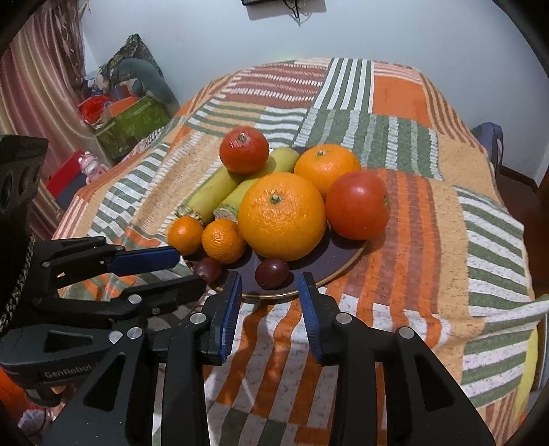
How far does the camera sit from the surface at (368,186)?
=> about 13 cm
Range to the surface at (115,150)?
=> about 120 cm
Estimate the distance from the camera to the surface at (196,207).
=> about 19 cm
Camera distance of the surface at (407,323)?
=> about 10 cm
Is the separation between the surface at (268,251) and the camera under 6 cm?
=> no
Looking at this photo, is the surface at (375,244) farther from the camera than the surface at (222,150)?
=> no
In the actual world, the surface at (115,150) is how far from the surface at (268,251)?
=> about 167 cm
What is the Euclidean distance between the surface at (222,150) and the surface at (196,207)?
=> about 6 cm
